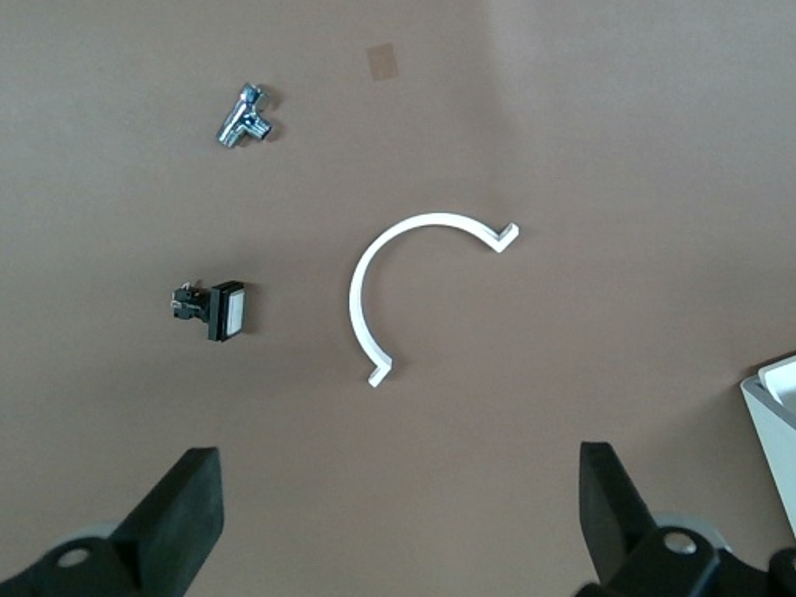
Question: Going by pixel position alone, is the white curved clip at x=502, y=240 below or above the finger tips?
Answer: Above

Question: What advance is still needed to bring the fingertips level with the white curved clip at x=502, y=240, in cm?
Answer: About 39.6 centimetres

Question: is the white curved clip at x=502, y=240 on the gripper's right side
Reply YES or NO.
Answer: YES

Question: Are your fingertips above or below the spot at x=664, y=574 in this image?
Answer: Above

